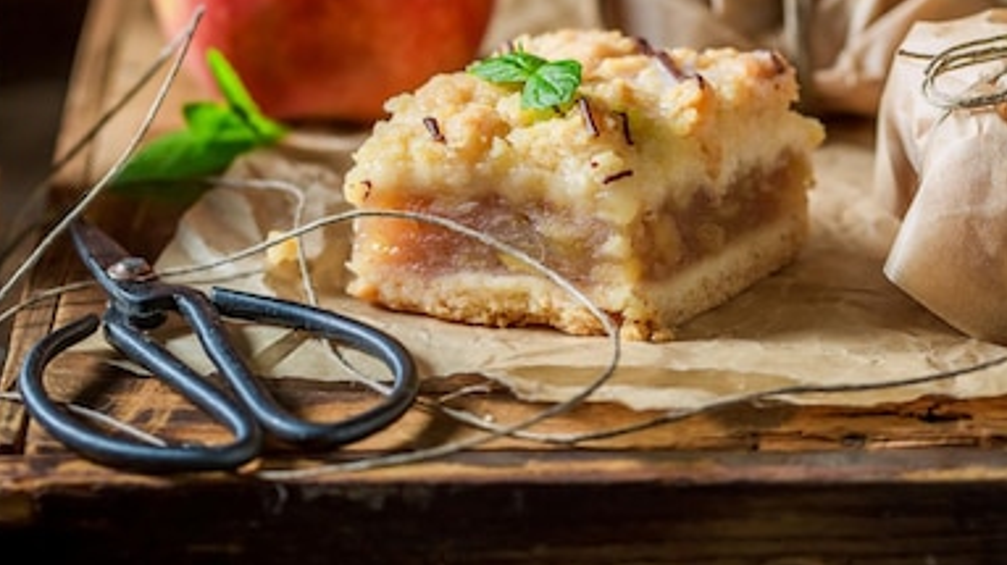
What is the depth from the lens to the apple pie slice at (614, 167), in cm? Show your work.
Edges: (352, 155), (810, 203)
True size across the view ≈ 8.2 cm
Size in the image = sqrt((810 - 352)^2 + (203 - 155)^2) = 461 px
Focal length ≈ 3920 px
Distance = focal length * true size / size in the image = 3920 * 8.2 / 461 = 69.7 cm
